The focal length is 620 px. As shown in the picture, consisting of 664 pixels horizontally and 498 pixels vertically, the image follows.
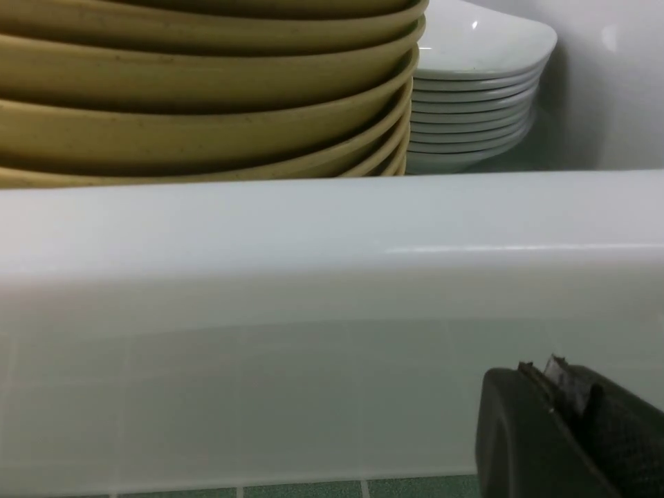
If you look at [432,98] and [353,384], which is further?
[432,98]

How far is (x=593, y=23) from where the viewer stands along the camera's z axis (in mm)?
367

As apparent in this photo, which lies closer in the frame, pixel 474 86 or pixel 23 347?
pixel 23 347

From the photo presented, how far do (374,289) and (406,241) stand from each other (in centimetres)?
1.1

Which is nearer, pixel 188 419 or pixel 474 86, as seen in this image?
pixel 188 419

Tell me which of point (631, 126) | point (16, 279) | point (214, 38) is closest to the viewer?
point (16, 279)

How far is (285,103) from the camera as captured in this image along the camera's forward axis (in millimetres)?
173

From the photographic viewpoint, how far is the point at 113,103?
15.4 cm

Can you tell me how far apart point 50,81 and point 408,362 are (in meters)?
0.109

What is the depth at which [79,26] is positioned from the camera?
0.143m

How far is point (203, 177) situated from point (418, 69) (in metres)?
0.207

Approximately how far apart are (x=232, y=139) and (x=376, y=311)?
0.065 metres

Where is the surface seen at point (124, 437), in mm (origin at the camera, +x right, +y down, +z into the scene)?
(-58, 52, 171)

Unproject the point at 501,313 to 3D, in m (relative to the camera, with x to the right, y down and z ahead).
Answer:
(0.035, 0.014, 0.133)

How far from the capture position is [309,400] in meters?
0.161

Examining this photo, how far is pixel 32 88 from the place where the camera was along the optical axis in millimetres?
149

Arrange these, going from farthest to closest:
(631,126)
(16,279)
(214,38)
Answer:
(631,126)
(214,38)
(16,279)

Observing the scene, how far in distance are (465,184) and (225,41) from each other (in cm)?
7.1

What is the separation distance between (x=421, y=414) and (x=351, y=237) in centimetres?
7.5

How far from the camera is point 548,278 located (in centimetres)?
12.5

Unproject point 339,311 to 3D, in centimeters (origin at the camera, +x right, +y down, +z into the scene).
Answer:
(0.1, 1.3, 12.7)

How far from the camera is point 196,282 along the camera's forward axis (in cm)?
11.6

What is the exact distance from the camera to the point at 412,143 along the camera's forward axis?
14.48 inches
